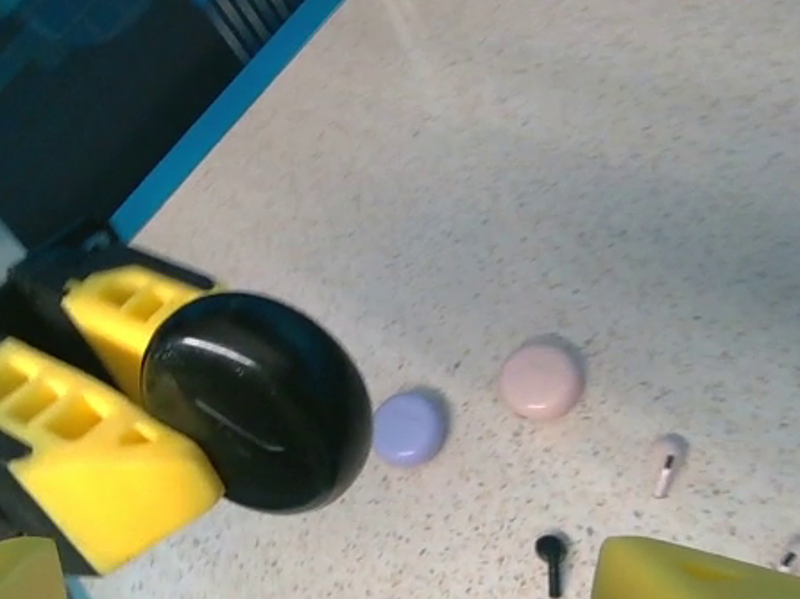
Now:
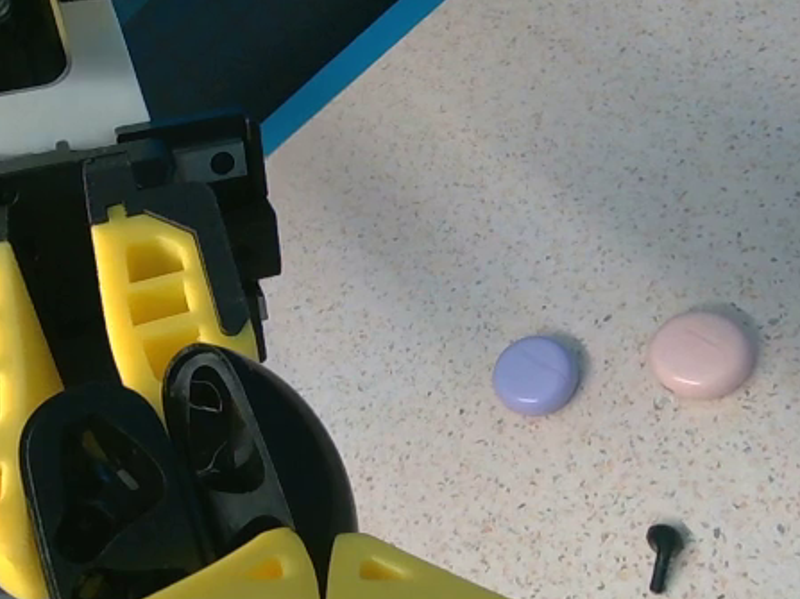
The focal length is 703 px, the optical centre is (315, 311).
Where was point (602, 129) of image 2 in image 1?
[414, 203]
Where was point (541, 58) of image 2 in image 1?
[348, 148]
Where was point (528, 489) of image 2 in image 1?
[425, 534]
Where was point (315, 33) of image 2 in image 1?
[132, 147]
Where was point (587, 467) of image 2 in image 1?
[471, 501]
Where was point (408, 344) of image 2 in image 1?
hidden
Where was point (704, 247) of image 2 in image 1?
[520, 290]
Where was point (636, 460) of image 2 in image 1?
[510, 485]
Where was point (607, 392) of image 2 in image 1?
[472, 430]
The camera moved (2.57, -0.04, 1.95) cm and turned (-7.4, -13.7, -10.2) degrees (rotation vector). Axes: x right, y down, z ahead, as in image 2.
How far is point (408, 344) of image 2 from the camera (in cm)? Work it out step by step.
Match in image 1: hidden, so can't triangulate
Depth ≈ 49.6 cm
